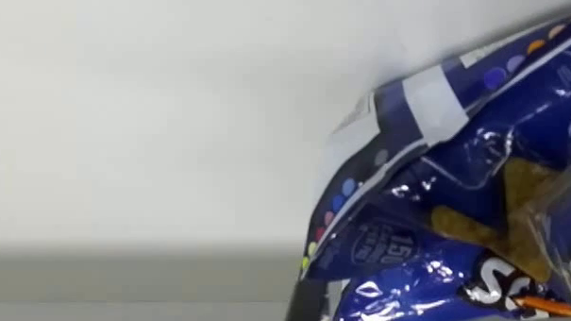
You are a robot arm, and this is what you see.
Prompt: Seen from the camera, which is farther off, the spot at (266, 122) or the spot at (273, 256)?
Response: the spot at (273, 256)

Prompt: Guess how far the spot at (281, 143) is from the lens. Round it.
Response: about 12 inches

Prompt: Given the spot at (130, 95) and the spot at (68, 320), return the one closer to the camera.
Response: the spot at (130, 95)

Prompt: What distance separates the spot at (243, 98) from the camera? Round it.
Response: about 11 inches

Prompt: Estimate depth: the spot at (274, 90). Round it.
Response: about 11 inches

